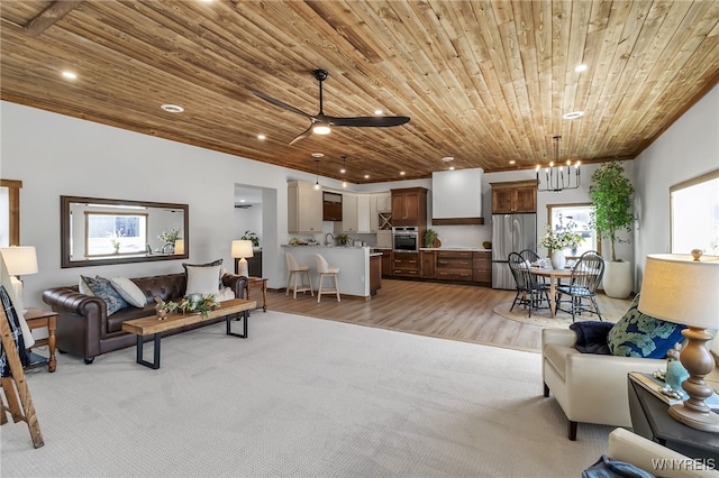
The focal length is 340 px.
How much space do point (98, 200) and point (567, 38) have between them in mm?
5643

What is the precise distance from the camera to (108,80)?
3.48 m

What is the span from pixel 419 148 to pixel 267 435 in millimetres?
5369

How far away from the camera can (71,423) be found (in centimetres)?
243

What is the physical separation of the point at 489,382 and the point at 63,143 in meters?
5.65

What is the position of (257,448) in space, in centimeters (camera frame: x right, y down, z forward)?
(-63, 131, 215)

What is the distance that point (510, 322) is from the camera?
16.8 feet

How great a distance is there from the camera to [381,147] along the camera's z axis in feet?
20.6

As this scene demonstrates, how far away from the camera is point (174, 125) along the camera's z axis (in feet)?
16.2

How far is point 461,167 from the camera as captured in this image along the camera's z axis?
847cm

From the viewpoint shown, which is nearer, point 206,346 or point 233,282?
point 206,346

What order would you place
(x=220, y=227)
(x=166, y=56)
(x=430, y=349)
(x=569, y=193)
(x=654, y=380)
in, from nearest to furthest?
1. (x=654, y=380)
2. (x=166, y=56)
3. (x=430, y=349)
4. (x=220, y=227)
5. (x=569, y=193)

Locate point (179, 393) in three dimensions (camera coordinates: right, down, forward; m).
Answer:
(-1.51, 1.29, 2.88)

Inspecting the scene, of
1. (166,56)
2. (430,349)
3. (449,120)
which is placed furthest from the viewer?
(449,120)

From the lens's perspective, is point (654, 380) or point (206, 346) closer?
point (654, 380)

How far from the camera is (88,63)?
314 cm

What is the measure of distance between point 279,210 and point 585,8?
253 inches

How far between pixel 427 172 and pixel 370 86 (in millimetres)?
5674

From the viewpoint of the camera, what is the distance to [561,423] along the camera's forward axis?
7.95 feet

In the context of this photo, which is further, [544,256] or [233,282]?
[544,256]

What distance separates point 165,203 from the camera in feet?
17.9

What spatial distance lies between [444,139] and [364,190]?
505 cm

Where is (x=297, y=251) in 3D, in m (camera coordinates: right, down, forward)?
(-1.39, 0.29, 7.70)
